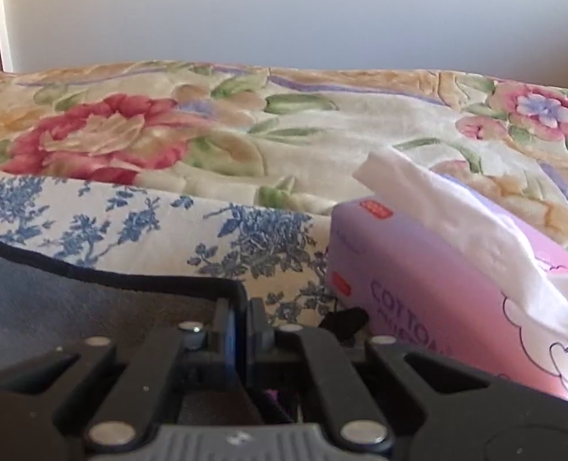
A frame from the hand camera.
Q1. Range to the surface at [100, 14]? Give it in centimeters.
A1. about 136.8 cm

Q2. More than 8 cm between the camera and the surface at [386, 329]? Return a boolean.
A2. true

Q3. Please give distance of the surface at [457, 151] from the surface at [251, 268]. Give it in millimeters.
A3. about 312 mm

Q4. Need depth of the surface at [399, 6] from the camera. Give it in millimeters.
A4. about 1194 mm

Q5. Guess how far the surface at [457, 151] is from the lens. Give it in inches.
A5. about 17.7 in

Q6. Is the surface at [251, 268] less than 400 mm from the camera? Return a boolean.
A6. true

